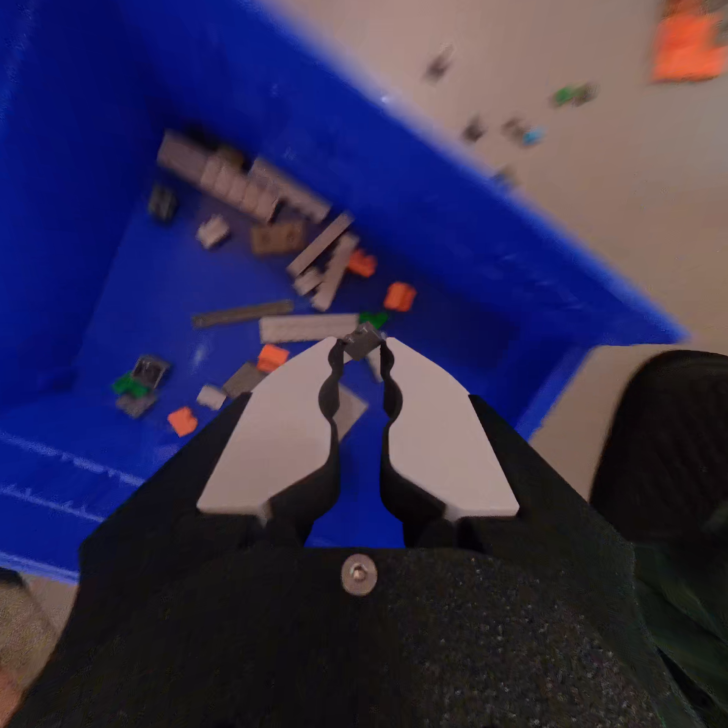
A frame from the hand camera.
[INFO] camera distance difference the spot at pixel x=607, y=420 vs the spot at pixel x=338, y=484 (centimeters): 19.3
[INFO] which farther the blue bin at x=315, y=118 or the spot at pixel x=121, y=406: spot at pixel x=121, y=406
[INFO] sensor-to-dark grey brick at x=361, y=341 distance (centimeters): 13.5
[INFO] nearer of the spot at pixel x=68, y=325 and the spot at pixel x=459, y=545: spot at pixel x=459, y=545
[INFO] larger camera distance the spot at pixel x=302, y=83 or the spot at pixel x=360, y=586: spot at pixel x=302, y=83
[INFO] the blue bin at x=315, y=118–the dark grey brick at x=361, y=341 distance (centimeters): 8.8
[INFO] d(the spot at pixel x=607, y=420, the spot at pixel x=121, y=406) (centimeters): 37.8
